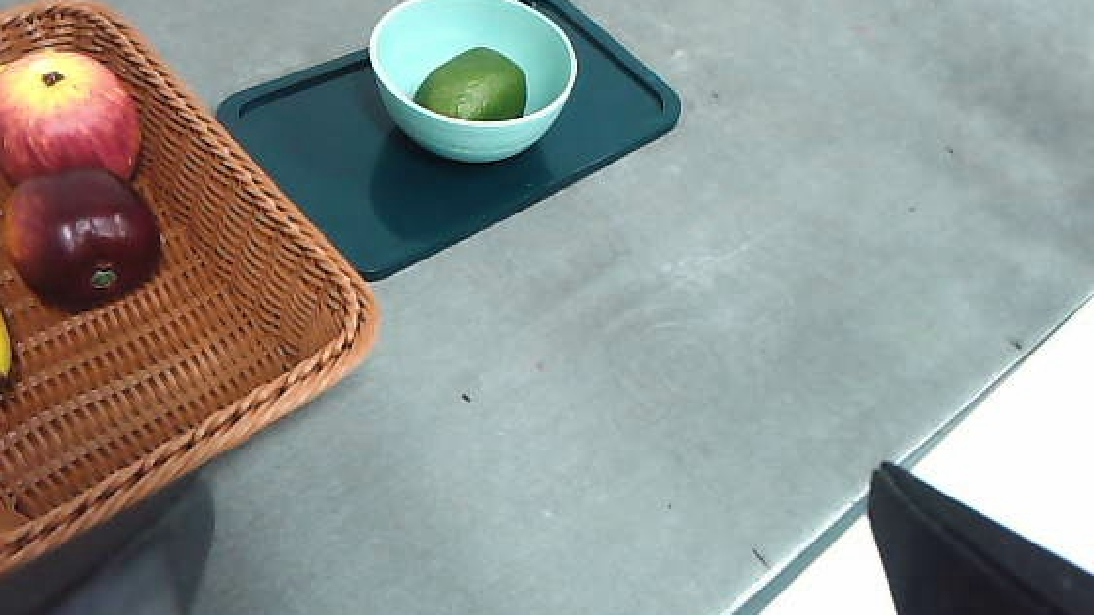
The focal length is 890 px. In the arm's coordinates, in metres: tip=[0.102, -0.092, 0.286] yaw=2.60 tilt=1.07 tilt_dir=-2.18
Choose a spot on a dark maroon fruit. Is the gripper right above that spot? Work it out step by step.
Dark maroon fruit: pixel (83, 237)
Going straight down, the gripper lands: below the image
Offset right in the image ~ -0.186 m
Offset up in the image ~ 0.218 m
Image right, in the arm's axes = (cos(yaw), sin(yaw)) = (cos(2.60), sin(2.60)) = (-0.857, 0.516)
Image up, in the arm's axes = (-sin(yaw), cos(yaw)) = (-0.516, -0.857)
Move = offset right * image right + offset up * image up = -0.186 * (-0.857, 0.516) + 0.218 * (-0.516, -0.857) = (0.047, -0.283) m
Target = tip + move = (0.102, -0.092) + (0.047, -0.283) = (0.149, -0.375) m
Distance to move = sqrt(0.047**2 + (-0.283)**2) = 0.287 m
Lined up (within 0.02 m)? 0.287 >= 0.02, so no
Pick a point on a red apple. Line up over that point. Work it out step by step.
Red apple: pixel (63, 110)
Going straight down, the gripper lands: below the image
Offset right in the image ~ -0.210 m
Offset up in the image ~ 0.281 m
Image right, in the arm's axes = (cos(yaw), sin(yaw)) = (cos(2.60), sin(2.60)) = (-0.857, 0.516)
Image up, in the arm's axes = (-sin(yaw), cos(yaw)) = (-0.516, -0.857)
Move = offset right * image right + offset up * image up = -0.210 * (-0.857, 0.516) + 0.281 * (-0.516, -0.857) = (0.035, -0.349) m
Target = tip + move = (0.102, -0.092) + (0.035, -0.349) = (0.137, -0.441) m
Distance to move = sqrt(0.035**2 + (-0.349)**2) = 0.351 m
Lined up before moving (within 0.02 m)? 0.351 >= 0.02, so no
